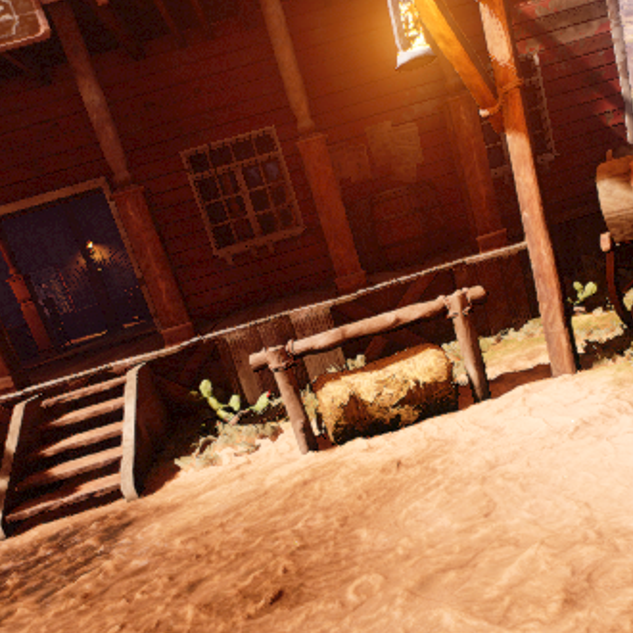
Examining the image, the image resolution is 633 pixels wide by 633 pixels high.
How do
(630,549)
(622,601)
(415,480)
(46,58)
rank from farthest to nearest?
(46,58) → (415,480) → (630,549) → (622,601)

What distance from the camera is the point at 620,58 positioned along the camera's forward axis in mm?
9509

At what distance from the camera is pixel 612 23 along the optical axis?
9.47 m

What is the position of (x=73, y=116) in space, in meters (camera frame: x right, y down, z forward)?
(-3.31, -2.66, 9.53)

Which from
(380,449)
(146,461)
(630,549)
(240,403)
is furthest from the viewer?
(240,403)

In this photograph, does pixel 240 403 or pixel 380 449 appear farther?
pixel 240 403

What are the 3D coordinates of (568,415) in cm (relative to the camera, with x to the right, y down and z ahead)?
(178, 70, 410)

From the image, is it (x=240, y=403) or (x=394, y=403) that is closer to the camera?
(x=394, y=403)

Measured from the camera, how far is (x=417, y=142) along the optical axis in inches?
377

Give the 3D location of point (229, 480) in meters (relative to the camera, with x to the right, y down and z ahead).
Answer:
(-0.70, 1.36, 4.93)

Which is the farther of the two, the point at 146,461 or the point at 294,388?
the point at 146,461

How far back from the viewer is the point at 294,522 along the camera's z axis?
3.75 metres

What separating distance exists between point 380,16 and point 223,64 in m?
2.33

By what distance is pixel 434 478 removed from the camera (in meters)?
3.71

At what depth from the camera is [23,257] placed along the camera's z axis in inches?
847

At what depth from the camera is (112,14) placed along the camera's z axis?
7.92 metres

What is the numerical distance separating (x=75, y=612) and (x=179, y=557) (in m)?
0.64

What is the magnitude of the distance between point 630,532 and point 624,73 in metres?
8.99

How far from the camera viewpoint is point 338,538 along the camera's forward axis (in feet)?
10.9

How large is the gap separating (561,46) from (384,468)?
800 centimetres

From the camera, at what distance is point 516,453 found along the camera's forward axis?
3.72 meters

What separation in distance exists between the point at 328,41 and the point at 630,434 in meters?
7.68

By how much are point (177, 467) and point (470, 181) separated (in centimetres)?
432
